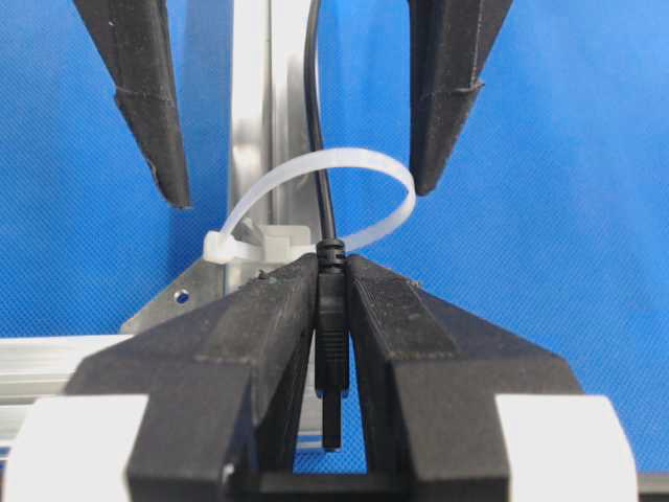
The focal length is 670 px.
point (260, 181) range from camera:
0.15 meters
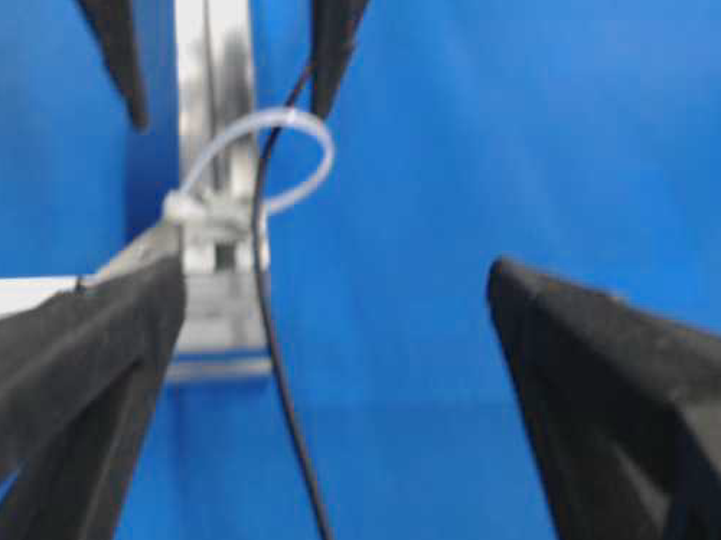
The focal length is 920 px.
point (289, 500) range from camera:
0.30 meters
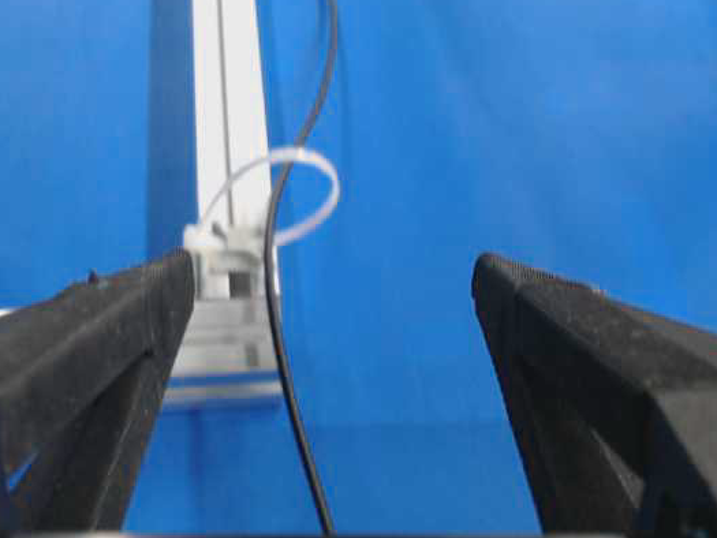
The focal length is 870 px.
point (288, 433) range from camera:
0.31 meters
